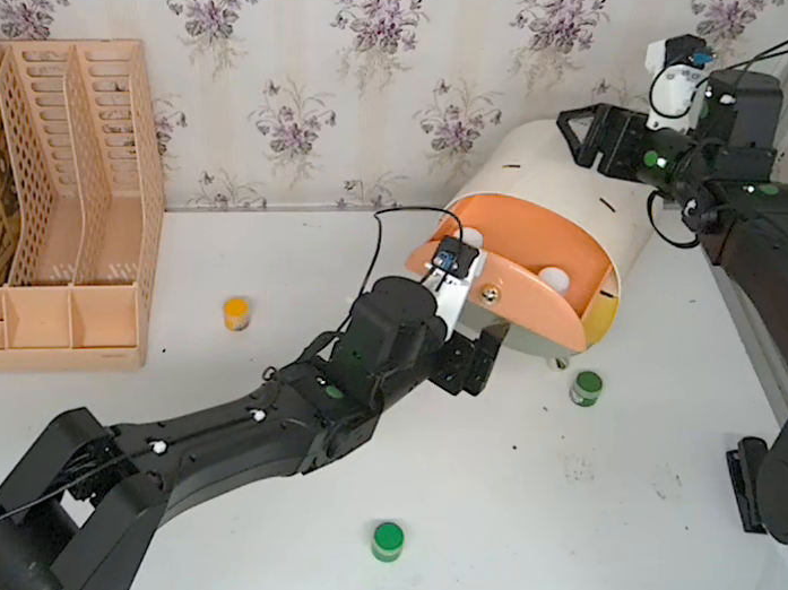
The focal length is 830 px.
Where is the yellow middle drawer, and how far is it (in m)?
(604, 311), 0.913 m
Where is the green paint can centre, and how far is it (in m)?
(389, 536), 0.880 m
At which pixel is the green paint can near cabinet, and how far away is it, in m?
(583, 392), 1.002 m
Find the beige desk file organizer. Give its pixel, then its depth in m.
(75, 295), 1.018 m
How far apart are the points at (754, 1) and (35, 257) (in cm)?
98.8
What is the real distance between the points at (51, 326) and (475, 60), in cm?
65.2
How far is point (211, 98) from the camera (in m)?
1.135
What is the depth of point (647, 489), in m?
0.951
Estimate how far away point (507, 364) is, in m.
1.045
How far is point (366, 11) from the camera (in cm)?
104.9
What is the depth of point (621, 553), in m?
0.900
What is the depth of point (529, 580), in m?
0.883
